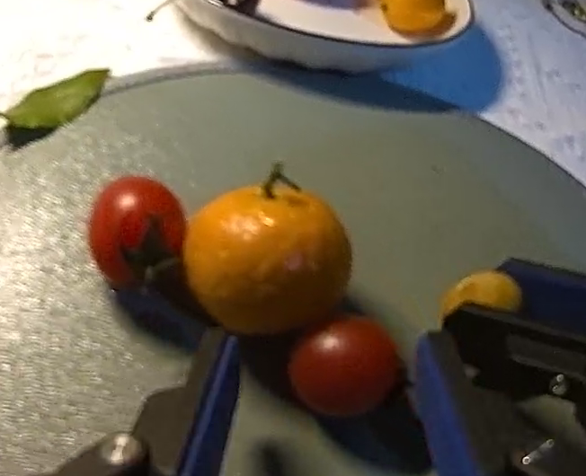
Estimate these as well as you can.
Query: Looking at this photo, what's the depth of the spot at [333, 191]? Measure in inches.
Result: Roughly 7.9 in.
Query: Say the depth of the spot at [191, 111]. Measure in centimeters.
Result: Roughly 21.2 cm.
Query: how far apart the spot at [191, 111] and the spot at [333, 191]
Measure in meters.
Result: Roughly 0.065 m.
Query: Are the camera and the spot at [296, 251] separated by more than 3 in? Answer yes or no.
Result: Yes.
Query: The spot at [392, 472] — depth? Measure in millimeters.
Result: Roughly 137 mm.
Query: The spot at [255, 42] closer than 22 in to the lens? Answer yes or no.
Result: Yes.
